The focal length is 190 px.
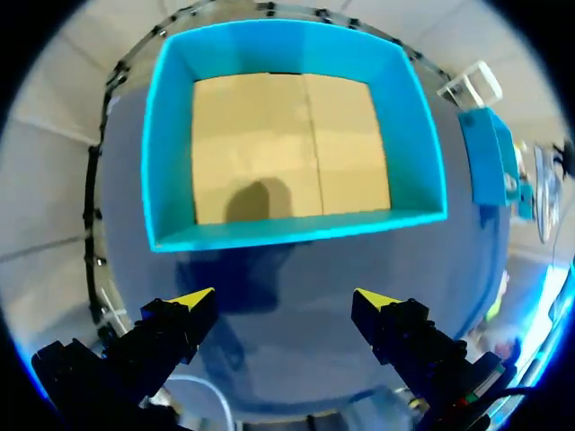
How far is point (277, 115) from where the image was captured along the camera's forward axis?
292 mm

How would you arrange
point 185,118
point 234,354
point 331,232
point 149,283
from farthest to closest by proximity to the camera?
point 234,354, point 149,283, point 185,118, point 331,232

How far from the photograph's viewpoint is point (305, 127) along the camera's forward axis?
11.84 inches

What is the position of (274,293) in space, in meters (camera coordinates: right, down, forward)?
(-0.020, 0.130, 0.320)

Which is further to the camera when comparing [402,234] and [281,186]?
[402,234]

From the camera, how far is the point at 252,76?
277 mm

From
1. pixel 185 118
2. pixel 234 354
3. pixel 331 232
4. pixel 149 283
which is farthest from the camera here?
pixel 234 354

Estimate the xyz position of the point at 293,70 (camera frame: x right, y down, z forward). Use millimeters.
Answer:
(14, -282, 277)

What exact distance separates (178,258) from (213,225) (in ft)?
0.34

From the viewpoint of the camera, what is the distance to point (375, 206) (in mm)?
328

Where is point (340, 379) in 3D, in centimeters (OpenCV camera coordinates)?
(14.9, 43.3, 36.4)

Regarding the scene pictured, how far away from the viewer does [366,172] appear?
322mm

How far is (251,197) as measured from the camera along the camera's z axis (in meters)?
0.30

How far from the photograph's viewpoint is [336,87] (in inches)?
11.82

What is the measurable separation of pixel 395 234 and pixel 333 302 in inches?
7.30

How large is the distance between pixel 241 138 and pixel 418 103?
0.30 metres

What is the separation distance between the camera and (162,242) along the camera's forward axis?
0.16 meters

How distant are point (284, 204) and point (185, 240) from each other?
0.568 feet

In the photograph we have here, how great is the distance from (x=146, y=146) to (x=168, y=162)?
51 mm

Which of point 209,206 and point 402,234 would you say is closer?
point 209,206

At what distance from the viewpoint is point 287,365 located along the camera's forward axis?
339 mm

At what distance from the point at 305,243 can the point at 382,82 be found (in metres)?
0.35

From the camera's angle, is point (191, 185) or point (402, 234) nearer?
point (191, 185)
